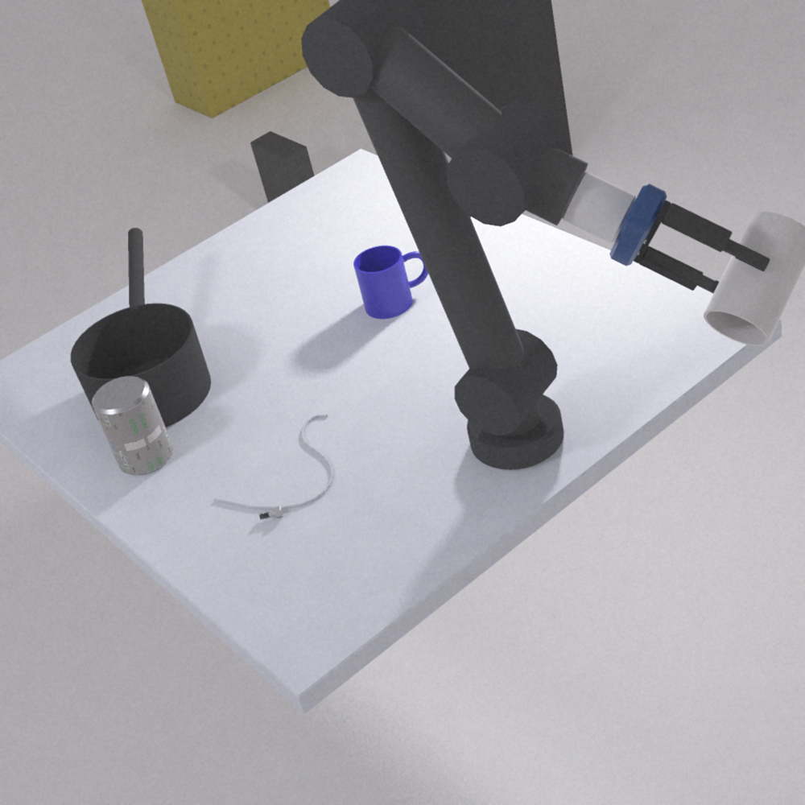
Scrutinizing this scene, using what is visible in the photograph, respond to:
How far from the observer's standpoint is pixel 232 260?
2.151 metres

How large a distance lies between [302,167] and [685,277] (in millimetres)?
2422

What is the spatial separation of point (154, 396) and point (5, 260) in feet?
8.006

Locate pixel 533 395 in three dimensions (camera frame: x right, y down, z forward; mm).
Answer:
(151, -8, 1599)

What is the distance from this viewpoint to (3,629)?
284.7cm

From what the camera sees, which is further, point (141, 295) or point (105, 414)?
point (141, 295)

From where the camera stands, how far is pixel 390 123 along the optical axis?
1.431 m

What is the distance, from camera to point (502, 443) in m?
1.632

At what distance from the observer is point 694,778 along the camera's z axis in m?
2.249

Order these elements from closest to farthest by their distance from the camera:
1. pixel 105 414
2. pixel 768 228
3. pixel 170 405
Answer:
pixel 768 228 → pixel 105 414 → pixel 170 405

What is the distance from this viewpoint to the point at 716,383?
1726mm

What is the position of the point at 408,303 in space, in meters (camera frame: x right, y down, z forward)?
(0.008, -0.140, 1.947)

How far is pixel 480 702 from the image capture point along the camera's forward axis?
2455 mm

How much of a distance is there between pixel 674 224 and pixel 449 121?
0.794ft

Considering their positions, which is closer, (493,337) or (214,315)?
(493,337)

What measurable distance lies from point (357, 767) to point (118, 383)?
96.2 centimetres

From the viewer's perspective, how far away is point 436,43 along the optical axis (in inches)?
153.21
